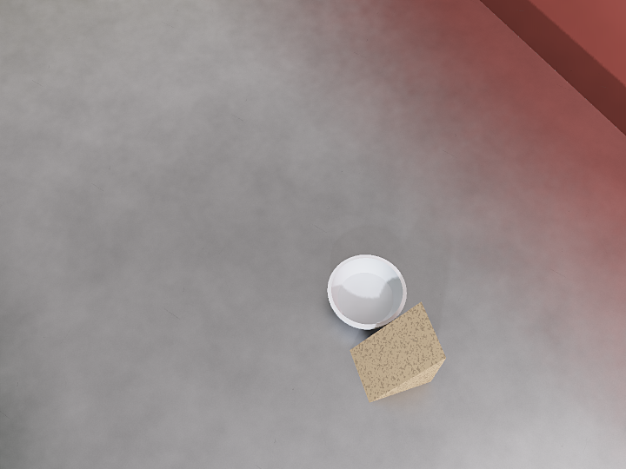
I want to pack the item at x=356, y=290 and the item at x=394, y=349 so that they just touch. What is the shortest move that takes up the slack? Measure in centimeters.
0.6
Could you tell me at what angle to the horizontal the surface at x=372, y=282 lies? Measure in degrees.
0
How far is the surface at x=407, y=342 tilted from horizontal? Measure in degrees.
51
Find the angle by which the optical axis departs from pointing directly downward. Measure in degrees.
28
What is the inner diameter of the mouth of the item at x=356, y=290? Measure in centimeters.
7.2
